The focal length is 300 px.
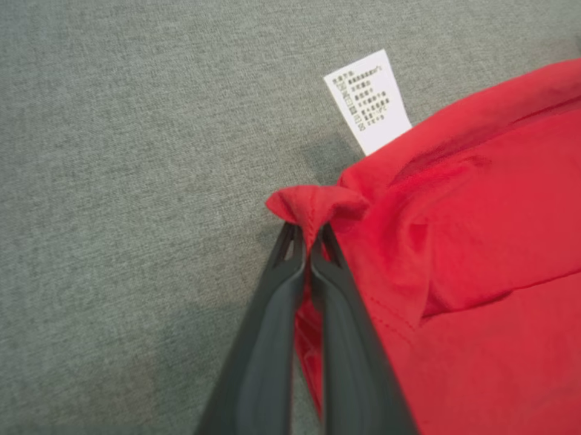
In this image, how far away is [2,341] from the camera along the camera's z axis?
103mm

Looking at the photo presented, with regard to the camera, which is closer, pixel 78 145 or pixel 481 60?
pixel 78 145

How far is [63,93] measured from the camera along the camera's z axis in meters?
0.133

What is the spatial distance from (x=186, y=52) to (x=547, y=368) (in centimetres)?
23.4

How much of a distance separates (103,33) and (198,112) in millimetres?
68

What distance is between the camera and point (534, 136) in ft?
0.573

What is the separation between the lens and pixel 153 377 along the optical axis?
0.110m

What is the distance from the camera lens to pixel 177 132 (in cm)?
13.6

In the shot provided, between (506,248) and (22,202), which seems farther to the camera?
(506,248)

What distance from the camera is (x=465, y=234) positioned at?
0.480 ft

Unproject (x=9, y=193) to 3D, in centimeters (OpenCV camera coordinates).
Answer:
(-11.2, -0.9, 11.6)

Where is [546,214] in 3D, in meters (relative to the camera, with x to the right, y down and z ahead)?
(0.143, -0.002, 0.160)

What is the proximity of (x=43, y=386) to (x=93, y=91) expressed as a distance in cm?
12.2

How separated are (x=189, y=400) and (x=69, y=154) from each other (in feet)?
0.365

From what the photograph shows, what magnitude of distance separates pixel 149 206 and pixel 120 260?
0.024 m

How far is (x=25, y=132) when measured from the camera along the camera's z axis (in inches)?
4.90

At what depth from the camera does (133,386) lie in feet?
0.353

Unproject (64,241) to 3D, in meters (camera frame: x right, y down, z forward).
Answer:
(-0.088, 0.009, 0.115)

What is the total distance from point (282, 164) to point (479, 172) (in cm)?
10.8

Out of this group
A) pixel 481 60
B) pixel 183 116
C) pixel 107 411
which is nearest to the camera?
pixel 107 411

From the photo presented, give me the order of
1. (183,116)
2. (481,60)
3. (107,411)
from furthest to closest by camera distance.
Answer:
(481,60) > (183,116) > (107,411)

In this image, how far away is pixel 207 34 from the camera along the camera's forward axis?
6.15 inches

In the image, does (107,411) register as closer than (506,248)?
Yes
